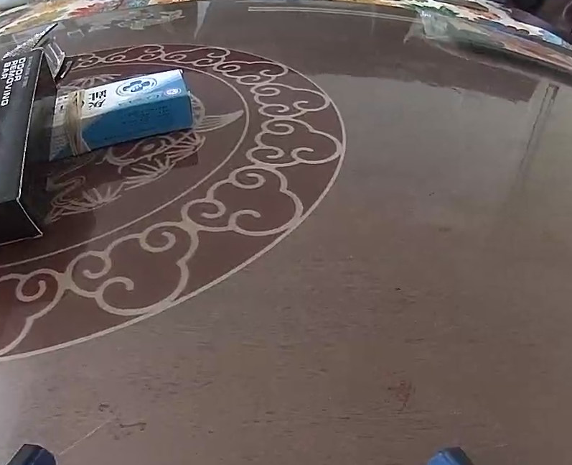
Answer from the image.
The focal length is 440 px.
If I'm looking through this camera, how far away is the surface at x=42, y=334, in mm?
142 millimetres.
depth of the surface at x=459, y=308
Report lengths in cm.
15.9 centimetres.
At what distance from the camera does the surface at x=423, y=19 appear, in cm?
45.1 centimetres.
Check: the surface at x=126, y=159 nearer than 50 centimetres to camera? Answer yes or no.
Yes.
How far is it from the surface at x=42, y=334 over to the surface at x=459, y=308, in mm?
157 millimetres.
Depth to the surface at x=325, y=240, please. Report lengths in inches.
7.1 inches.
